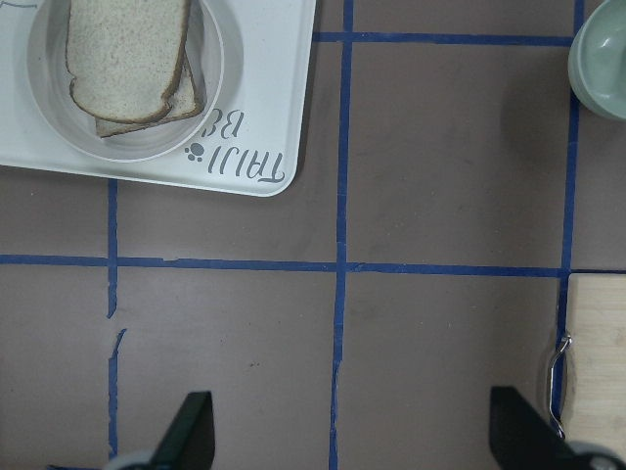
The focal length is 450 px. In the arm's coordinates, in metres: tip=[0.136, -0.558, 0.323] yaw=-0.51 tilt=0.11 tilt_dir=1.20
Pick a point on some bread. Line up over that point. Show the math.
Bread: at (124, 49)
Spot straight below the gripper: (332, 287)
Offset right in the picture ≈ -0.194 m
Offset up in the picture ≈ 0.236 m
Picture right, in the arm's axes = (cos(yaw), sin(yaw)) = (cos(-0.51), sin(-0.51)) = (0.873, -0.488)
Picture up, in the arm's axes = (-sin(yaw), cos(yaw)) = (0.488, 0.873)
Move = offset right · picture right + offset up · picture up = -0.194 · (0.873, -0.488) + 0.236 · (0.488, 0.873) = (-0.054, 0.301) m
New position = tip + move = (0.136, -0.558) + (-0.054, 0.301) = (0.082, -0.257) m
Distance to move = √((-0.054)² + 0.301²) = 0.306 m
Lined up to begin with (within 0.02 m)? 0.306 ≥ 0.02, so no
